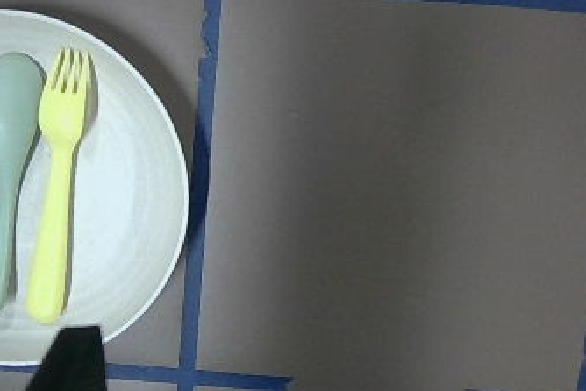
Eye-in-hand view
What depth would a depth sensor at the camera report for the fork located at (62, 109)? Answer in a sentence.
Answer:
In camera coordinates, the fork has a depth of 44.4 cm.
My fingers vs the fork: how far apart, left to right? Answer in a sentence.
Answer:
Measured sideways from the fingers, the position of the fork is 14.1 cm to the left.
